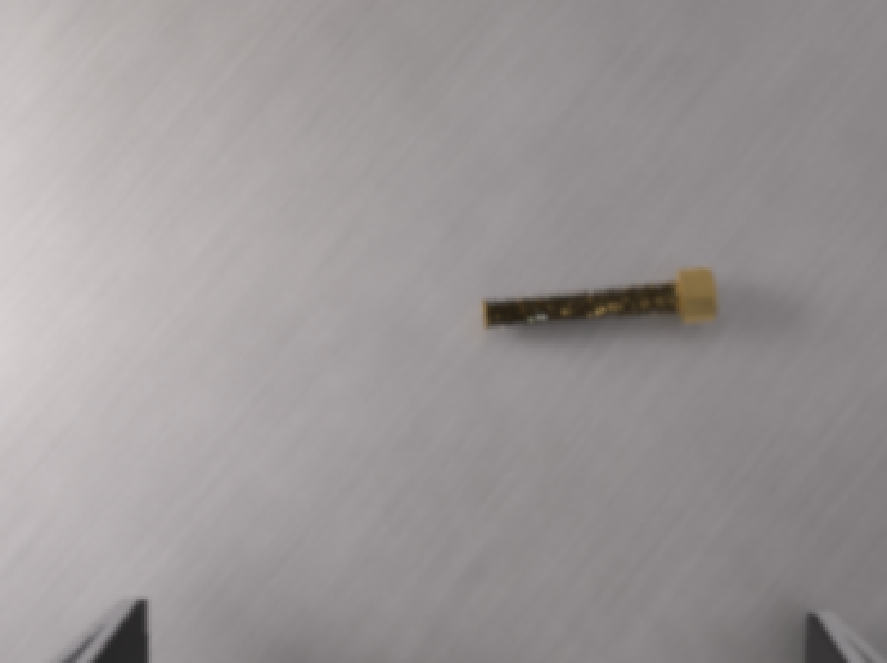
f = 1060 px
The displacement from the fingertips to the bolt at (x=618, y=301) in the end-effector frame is 2.4 cm to the right, 5.2 cm up and 1.7 cm forward.
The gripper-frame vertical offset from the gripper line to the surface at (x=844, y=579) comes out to 0.8 cm up.
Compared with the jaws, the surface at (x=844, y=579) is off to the right.
